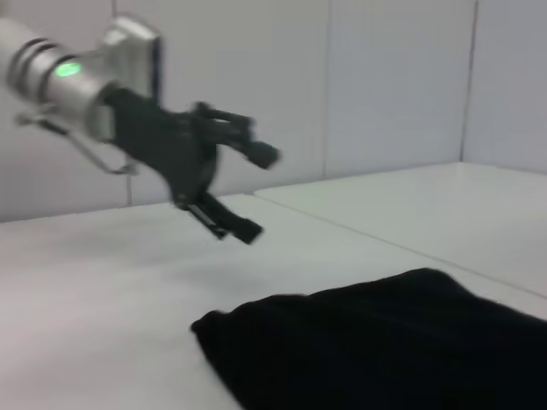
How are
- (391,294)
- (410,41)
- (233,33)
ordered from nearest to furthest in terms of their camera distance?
(391,294), (233,33), (410,41)

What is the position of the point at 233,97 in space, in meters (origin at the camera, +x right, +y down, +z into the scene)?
(-0.066, -0.175, 0.869)

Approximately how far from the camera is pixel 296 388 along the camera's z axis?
33.3 cm

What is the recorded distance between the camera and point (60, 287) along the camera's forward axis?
1.647 feet

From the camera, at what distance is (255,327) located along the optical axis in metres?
0.413

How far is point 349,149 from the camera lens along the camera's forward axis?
1.036 m

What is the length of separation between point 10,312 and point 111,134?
17.0 centimetres

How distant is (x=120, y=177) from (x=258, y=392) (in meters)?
0.541

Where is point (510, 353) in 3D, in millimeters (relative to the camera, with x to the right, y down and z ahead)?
(168, 105, 380)

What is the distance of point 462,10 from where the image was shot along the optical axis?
1.103m

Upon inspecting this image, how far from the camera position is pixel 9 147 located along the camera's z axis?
706mm

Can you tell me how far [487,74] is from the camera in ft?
3.673

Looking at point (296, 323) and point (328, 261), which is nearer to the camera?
point (296, 323)

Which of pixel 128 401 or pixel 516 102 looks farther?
pixel 516 102

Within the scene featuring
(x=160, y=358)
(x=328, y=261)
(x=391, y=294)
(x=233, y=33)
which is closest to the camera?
(x=160, y=358)

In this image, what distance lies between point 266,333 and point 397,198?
1.718ft

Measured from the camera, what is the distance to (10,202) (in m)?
0.720

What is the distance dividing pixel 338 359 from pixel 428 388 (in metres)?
0.062

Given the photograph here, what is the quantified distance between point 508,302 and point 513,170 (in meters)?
0.721

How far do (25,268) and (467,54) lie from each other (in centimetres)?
97.4

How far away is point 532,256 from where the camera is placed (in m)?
0.595

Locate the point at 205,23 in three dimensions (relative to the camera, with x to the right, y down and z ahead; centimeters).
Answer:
(-10.4, -27.6, 81.5)

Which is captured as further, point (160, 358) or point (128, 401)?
point (160, 358)
